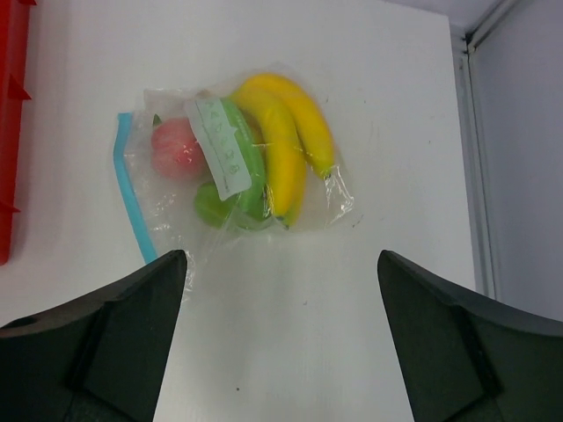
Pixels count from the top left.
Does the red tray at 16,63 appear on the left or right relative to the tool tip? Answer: left
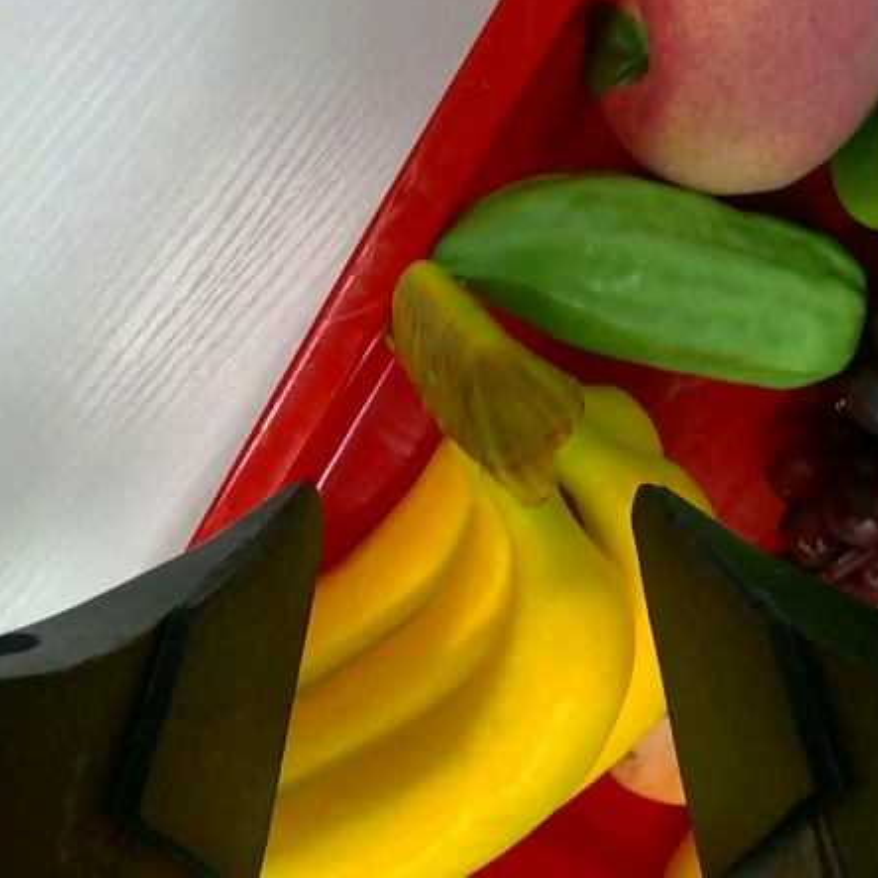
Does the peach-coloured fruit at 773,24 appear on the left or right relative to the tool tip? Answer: right
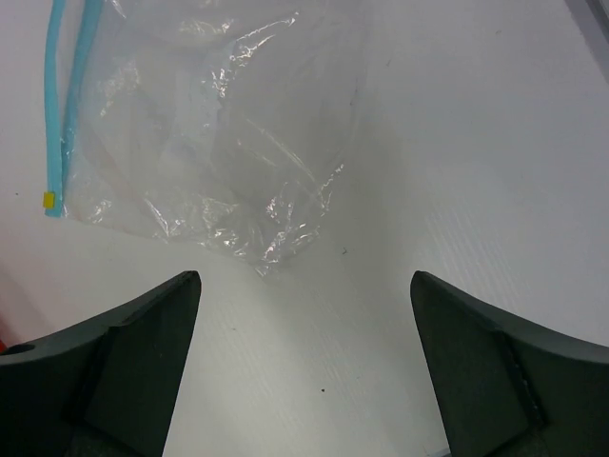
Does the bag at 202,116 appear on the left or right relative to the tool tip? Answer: left
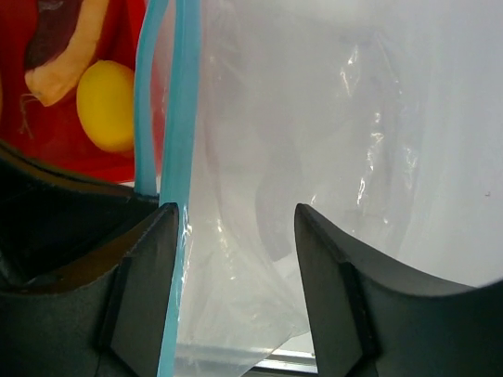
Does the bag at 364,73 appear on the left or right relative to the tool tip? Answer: right
